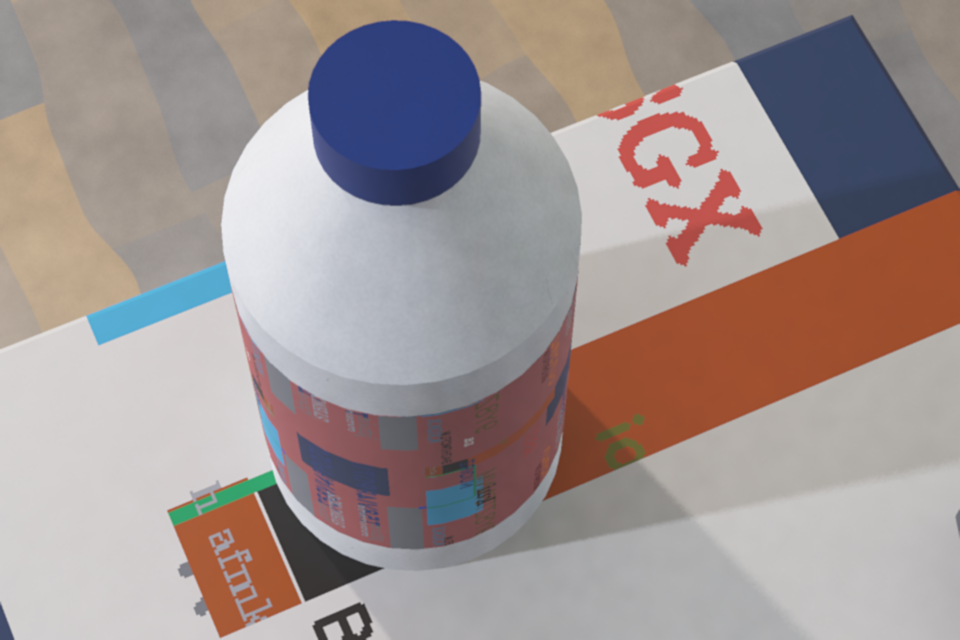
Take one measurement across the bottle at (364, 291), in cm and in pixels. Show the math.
True size ≈ 6.7 cm
Opposite edges: (230, 281), (574, 309)
Size in pixels = √((574 - 230)² + (309 - 281)²) = 345 px
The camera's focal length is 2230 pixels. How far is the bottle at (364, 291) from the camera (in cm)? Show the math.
Depth = focal length · true size / size in pixels = 2230 · 6.7 / 345 = 43.3 cm
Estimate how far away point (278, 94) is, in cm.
136.4
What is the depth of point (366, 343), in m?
0.41
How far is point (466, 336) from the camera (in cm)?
40.9
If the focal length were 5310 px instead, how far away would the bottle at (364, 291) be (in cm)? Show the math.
Depth = focal length · true size / size in pixels = 5310 · 6.7 / 345 = 103.1 cm
